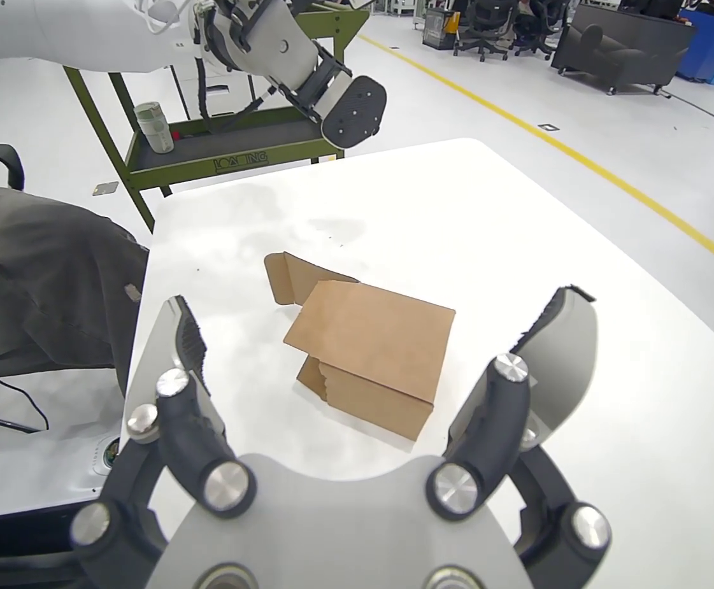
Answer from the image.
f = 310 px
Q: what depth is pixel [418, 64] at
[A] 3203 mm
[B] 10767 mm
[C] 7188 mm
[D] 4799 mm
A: A
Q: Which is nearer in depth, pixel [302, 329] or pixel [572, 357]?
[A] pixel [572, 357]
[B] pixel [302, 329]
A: A
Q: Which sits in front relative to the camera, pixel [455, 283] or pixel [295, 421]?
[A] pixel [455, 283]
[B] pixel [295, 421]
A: B
